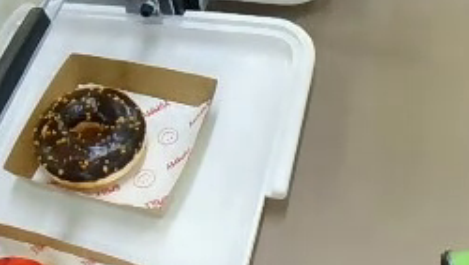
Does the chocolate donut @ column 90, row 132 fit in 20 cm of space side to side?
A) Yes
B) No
A) Yes
